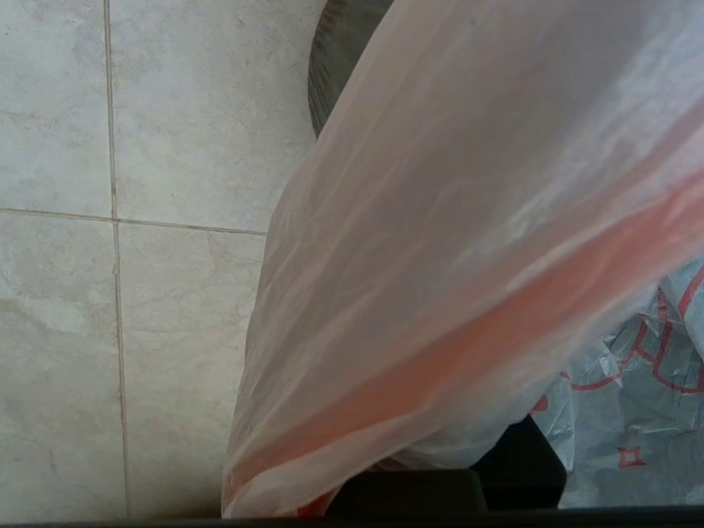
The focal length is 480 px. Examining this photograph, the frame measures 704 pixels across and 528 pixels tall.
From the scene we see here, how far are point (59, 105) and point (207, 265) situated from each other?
0.462 feet

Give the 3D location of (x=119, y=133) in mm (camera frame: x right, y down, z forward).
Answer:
(-148, -83, 294)

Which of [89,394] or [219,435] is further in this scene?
[219,435]

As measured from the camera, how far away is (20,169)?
0.293 m

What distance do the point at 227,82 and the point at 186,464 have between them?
0.376 m

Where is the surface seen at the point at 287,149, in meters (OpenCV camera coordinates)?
(-0.045, -0.077, 0.320)

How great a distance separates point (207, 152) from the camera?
1.017 ft

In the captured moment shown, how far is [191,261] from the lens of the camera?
347 millimetres

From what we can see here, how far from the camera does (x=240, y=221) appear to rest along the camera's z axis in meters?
0.339

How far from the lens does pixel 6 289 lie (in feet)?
1.097

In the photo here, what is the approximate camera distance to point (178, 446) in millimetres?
455

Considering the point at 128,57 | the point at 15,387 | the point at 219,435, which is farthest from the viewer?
the point at 219,435

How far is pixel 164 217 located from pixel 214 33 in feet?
0.410

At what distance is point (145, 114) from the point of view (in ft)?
0.954

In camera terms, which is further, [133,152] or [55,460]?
[55,460]

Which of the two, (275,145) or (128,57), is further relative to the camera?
(275,145)

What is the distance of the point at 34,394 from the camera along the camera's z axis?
1.275ft

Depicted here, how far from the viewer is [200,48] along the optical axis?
27.9 centimetres

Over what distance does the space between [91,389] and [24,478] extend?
0.477 feet

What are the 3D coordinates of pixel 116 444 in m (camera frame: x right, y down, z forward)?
(-0.226, 0.173, 0.437)

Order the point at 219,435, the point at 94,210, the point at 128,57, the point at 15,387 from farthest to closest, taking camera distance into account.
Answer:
the point at 219,435
the point at 15,387
the point at 94,210
the point at 128,57

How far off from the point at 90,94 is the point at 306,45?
135mm

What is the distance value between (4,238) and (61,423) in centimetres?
19.1
